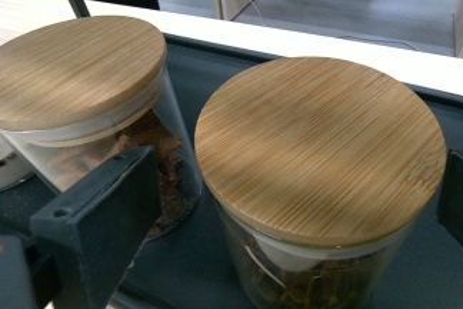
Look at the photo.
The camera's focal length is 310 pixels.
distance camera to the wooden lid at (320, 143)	8.2 cm
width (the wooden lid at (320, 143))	6.4 cm
